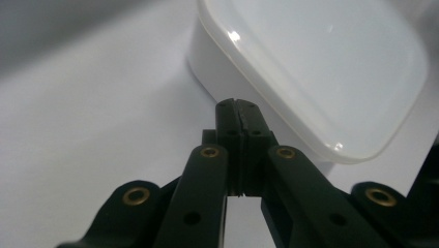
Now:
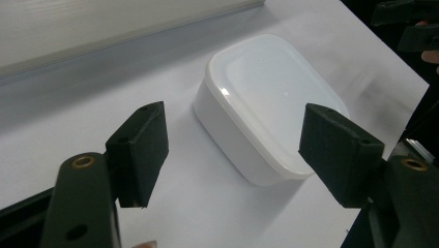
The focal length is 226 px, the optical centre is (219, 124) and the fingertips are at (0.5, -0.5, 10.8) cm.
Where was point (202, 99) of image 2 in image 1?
[199, 48]
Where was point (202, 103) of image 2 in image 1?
[199, 54]
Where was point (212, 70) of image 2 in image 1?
[211, 4]
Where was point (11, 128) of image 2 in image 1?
out of view
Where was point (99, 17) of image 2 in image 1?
out of view
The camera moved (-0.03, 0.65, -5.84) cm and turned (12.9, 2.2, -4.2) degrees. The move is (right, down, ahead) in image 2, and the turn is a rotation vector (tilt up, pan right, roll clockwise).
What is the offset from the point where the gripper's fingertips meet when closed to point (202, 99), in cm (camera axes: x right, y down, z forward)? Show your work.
In image 1: (199, 48)
Lens distortion: small
Corrected for the turn = (199, 48) rotated by (-12.9, -2.2, 4.2) degrees = (195, 100)
Shift in x = 195 - 202 = -7 px, too small to triangulate
Depth by eye ≈ 20.1 cm
Right of the camera = (x - centre x) × depth / focal length = (202 - 219) × 20.1 / 226 = -1.5 cm
Down from the camera = (y - centre y) × depth / focal length = (99 - 124) × 20.1 / 226 = -2.2 cm
Offset = (right, down, depth) - fingertips = (-1.5, -2.2, 20.1) - (0.5, -0.5, 10.8) = (-2.0, -1.7, 9.3) cm
If I closed now, would that point be between the fingertips? no
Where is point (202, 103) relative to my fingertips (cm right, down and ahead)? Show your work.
In image 1: (199, 54)
Lens distortion: small
Corrected for the turn = (199, 54) rotated by (-12.9, -2.2, 4.2) degrees = (194, 105)
Shift in x = 194 - 202 = -8 px, too small to triangulate
Depth by eye ≈ 20.4 cm
Right of the camera = (x - centre x) × depth / focal length = (202 - 219) × 20.4 / 226 = -1.5 cm
Down from the camera = (y - centre y) × depth / focal length = (103 - 124) × 20.4 / 226 = -1.9 cm
Offset = (right, down, depth) - fingertips = (-1.5, -1.9, 20.4) - (0.5, -0.5, 10.8) = (-2.0, -1.4, 9.6) cm
If I closed now, would that point be between the fingertips? no
